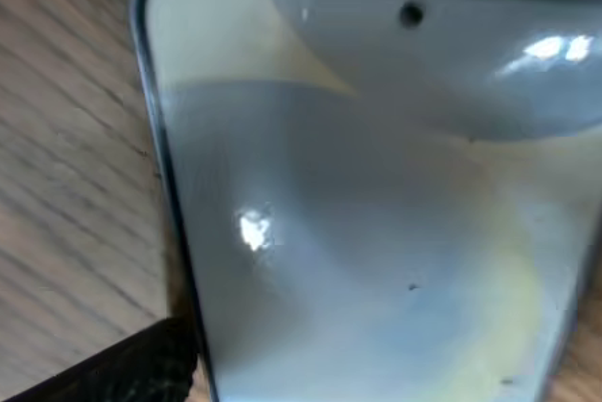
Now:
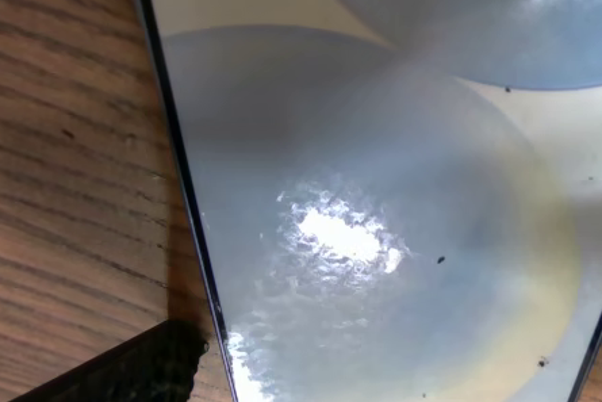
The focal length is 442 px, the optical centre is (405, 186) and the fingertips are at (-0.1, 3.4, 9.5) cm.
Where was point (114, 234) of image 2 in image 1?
[113, 241]
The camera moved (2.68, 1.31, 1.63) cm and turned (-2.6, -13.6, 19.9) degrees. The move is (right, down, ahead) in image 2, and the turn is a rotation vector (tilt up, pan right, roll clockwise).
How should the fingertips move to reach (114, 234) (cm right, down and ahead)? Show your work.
Match in image 1: (113, 241)
Lens distortion: small
Without the rotation = (113, 241) rotated by (2.6, 13.6, -19.9) degrees = (273, 284)
Disparity in x = 273 - 114 = 159 px
Pixels from centre = 273 - 405 = -132 px
Depth = (focal length * move right - pixels from centre * move ahead) / disparity = (442 * 2.68 - (-132) * 1.63) / 159 = (1184.56 - (-215.16)) / 159 = 1399.72 / 159 = 8.8 cm
Right of the camera = (x - centre x) * depth / focal length = (114 - 405) * 8.8 / 442 = -5.8 cm
Down from the camera = (y - centre y) * depth / focal length = (234 - 186) * 8.8 / 442 = 1.0 cm
From the fingertips = (right, down, depth) - fingertips = (-5.8, 1.0, 8.8) - (-0.1, 3.4, 9.5) = (-5.7, -2.4, -0.7) cm
Between the fingers? no
